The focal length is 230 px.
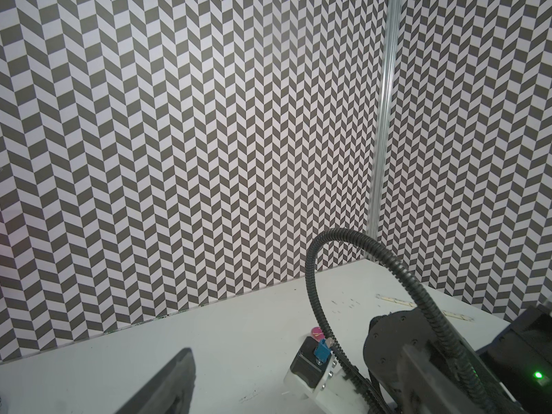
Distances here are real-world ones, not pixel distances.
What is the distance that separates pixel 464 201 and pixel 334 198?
34.9 centimetres

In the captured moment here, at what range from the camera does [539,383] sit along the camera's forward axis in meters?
0.14

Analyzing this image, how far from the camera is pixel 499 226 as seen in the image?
1.814 ft

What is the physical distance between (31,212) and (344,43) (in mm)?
807

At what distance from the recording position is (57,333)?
466mm

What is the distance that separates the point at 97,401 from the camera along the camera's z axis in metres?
0.34

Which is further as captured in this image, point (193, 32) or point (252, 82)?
point (252, 82)

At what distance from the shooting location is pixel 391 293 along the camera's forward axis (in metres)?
0.63

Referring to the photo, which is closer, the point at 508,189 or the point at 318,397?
the point at 318,397

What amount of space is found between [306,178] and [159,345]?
0.52m

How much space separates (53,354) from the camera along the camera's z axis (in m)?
0.43

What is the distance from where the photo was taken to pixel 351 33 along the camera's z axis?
2.235ft

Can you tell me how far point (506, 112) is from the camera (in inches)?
21.15

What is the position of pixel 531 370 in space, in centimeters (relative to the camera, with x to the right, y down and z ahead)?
(18.1, 10.8, 14.8)

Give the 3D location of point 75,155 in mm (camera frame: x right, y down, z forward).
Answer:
(-365, -86, 444)

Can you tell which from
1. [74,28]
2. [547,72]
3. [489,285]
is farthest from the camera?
[489,285]

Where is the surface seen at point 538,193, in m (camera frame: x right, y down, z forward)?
(0.589, -0.030, 0.495)

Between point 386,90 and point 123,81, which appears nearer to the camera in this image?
point 123,81

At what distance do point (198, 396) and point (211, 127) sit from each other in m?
0.49

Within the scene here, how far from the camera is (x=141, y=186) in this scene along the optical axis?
1.640ft

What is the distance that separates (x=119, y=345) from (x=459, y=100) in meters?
0.96

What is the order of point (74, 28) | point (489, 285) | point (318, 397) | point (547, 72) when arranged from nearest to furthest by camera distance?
point (318, 397), point (74, 28), point (547, 72), point (489, 285)

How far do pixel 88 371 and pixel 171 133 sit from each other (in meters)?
0.44
